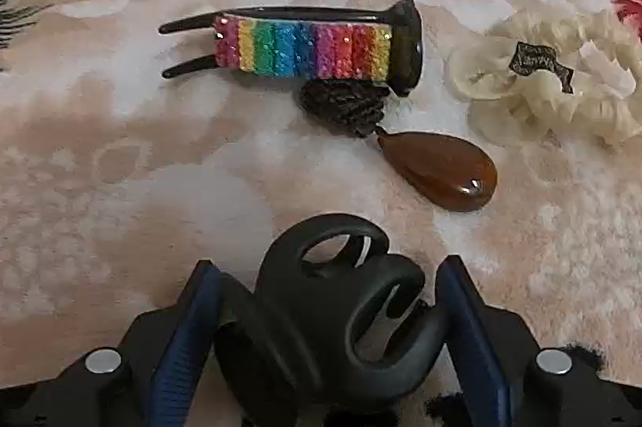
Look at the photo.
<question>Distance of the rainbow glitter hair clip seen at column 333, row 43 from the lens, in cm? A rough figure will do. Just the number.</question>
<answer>14</answer>
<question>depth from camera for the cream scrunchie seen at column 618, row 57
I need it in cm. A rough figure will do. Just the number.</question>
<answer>16</answer>
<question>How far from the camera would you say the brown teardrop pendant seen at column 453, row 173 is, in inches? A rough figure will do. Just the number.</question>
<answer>6</answer>
